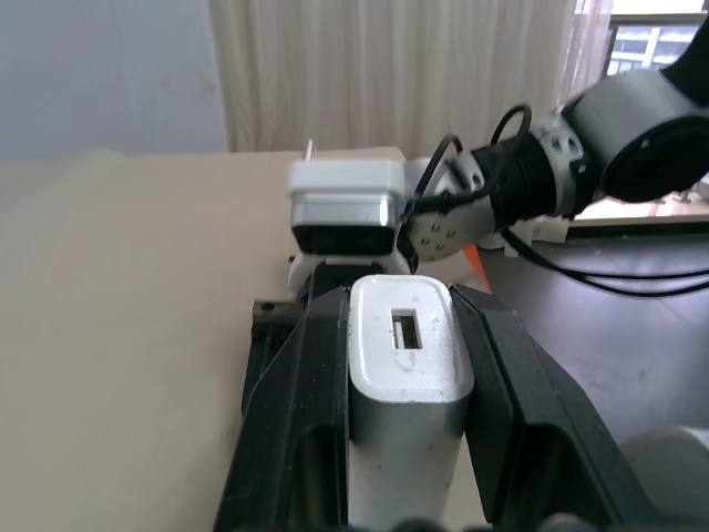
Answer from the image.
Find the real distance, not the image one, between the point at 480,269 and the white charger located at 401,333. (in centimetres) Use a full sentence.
The Euclidean distance from the point at 480,269 to the white charger located at 401,333 measures 28.2 centimetres.

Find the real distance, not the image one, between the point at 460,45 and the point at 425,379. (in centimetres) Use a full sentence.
The Euclidean distance from the point at 460,45 to the point at 425,379 measures 147.3 centimetres.

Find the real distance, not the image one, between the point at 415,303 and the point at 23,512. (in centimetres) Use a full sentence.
The Euclidean distance from the point at 415,303 to the point at 23,512 measures 20.2 centimetres.

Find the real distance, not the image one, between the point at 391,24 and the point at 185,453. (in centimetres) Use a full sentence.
The Euclidean distance from the point at 391,24 to the point at 185,453 measures 138.0 centimetres.

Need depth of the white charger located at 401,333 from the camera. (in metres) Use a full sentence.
From the viewpoint of this photo, the white charger located at 401,333 is 0.088 metres away.

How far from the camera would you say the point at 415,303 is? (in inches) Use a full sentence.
From the viewpoint of this photo, the point at 415,303 is 3.7 inches away.

